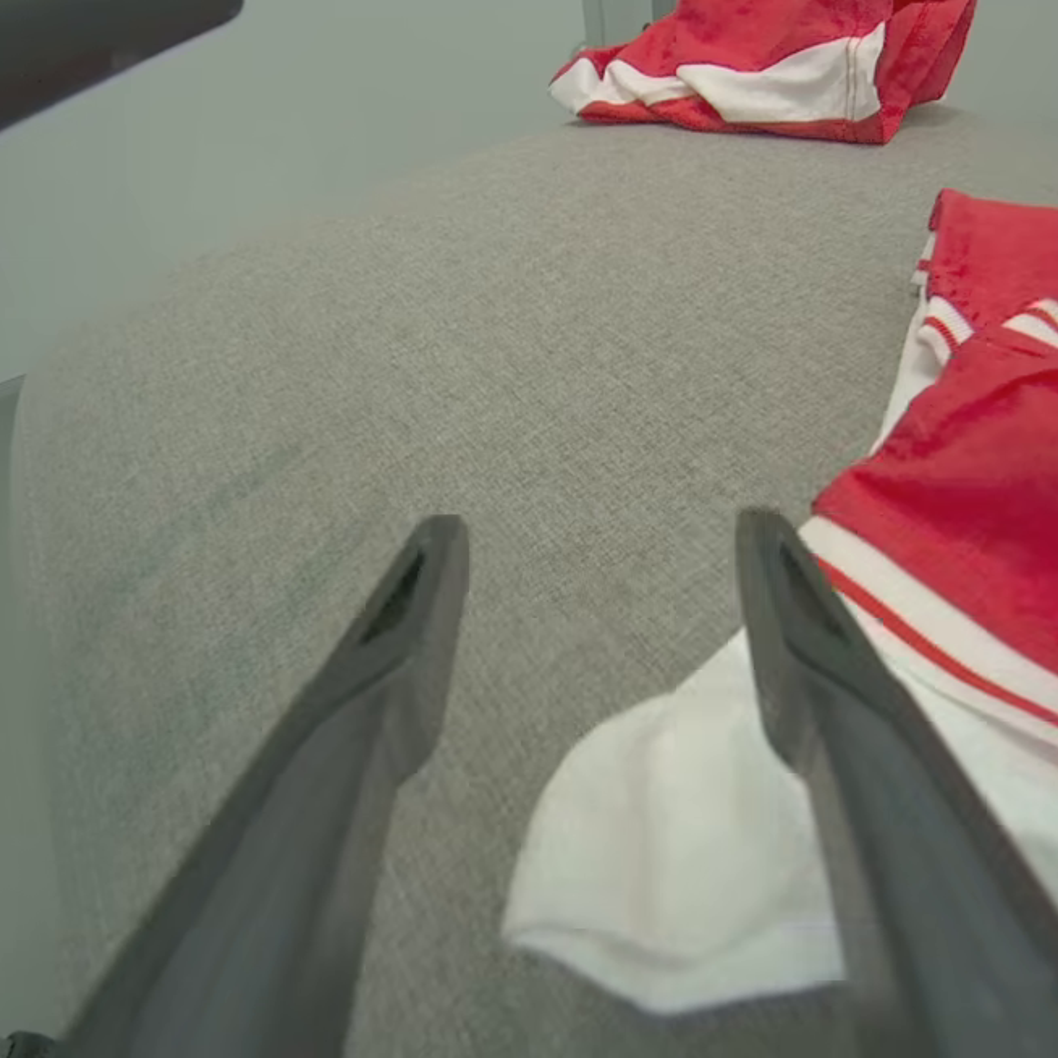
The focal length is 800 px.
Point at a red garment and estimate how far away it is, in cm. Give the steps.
Position in the image: (799, 52)
Opposite edges: (584, 118), (972, 15)
Apparent size = √((972 - 584)² + (118 - 15)²) = 401 px
Real size ≈ 20.2 cm
Depth = focal length × real size / apparent size = 800 × 20.2 / 401 = 40.3 cm
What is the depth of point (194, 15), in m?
0.147
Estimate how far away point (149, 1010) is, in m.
0.052
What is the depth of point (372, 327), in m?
0.307
